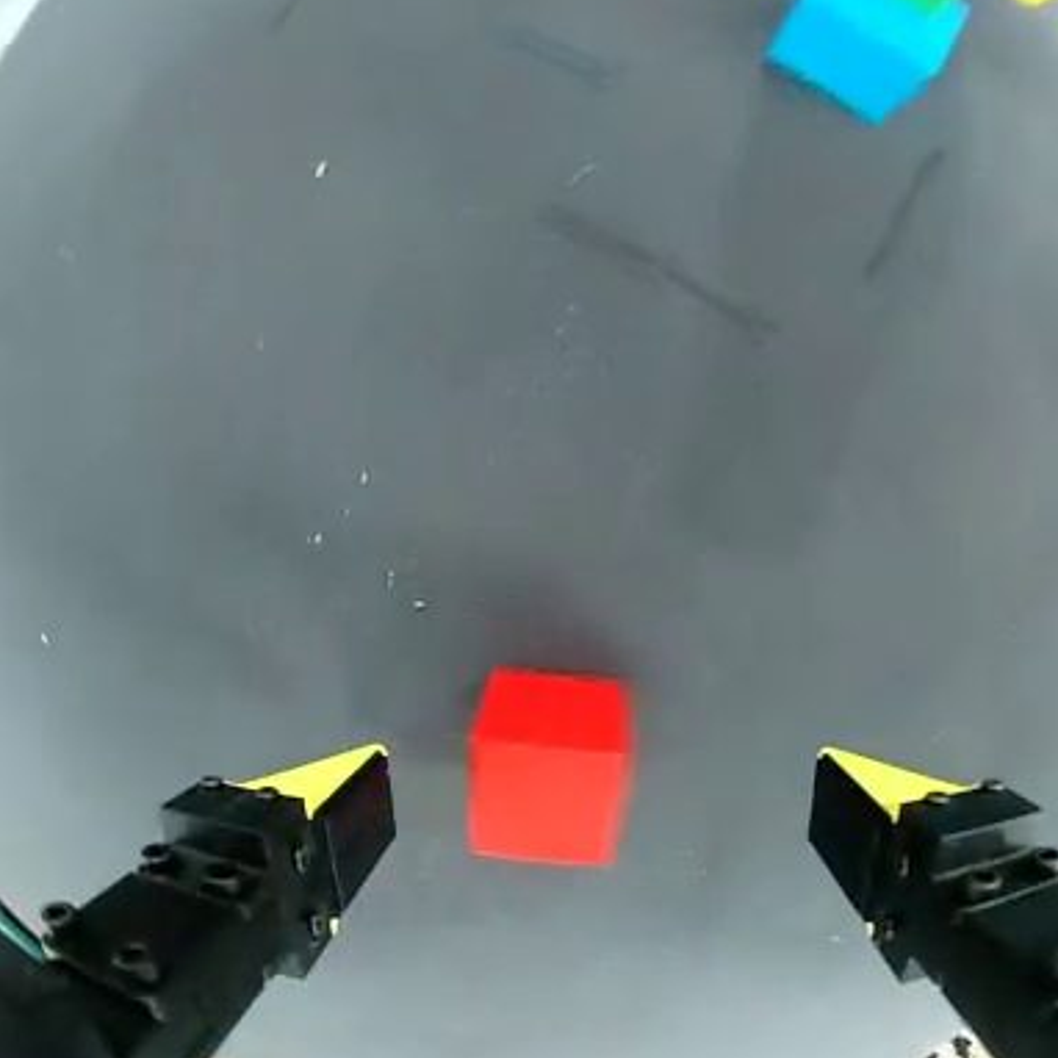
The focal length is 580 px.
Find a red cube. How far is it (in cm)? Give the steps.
Pixel: (552, 740)
Endpoints: (472, 761), (630, 776)
Apparent span = √((630 - 472)² + (776 - 761)²) = 159 px
True span ≈ 3.0 cm
Depth = focal length · true span / apparent span = 580 · 3.0 / 159 = 10.9 cm
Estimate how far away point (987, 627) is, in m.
0.131
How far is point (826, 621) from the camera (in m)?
0.129
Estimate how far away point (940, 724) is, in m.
0.138
